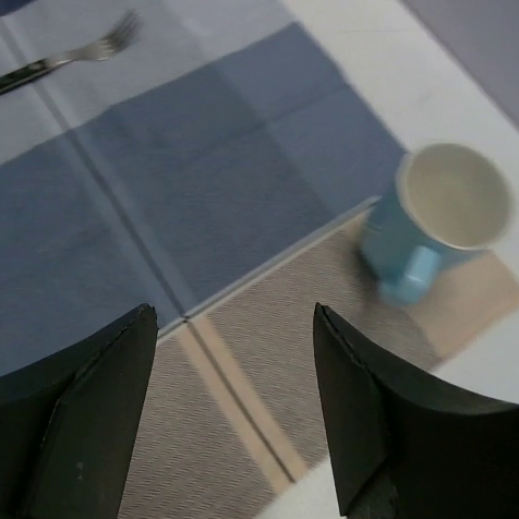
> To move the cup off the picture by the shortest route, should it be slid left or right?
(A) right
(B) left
(A) right
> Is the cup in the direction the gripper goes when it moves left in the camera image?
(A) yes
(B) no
(B) no
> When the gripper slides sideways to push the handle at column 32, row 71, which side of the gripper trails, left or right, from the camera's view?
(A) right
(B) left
(A) right
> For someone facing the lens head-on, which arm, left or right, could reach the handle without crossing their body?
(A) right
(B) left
(A) right
